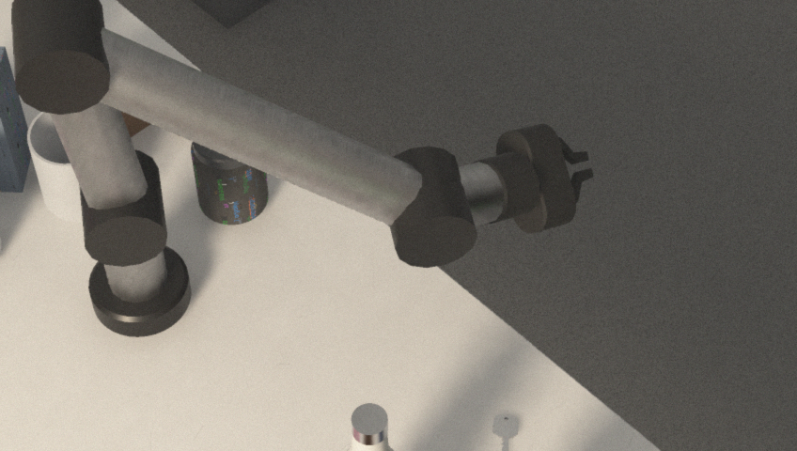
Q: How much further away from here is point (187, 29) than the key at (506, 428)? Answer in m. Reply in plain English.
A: Point (187, 29) is farther by 1.31 m.
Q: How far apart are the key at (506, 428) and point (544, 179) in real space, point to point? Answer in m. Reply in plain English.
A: It's about 0.25 m.
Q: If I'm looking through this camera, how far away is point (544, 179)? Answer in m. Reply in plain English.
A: Depth: 1.52 m.
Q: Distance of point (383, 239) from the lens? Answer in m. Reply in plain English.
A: About 1.67 m.
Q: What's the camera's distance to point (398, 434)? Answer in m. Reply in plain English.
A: I'd say 1.53 m.
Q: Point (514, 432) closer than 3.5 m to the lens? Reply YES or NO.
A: YES.
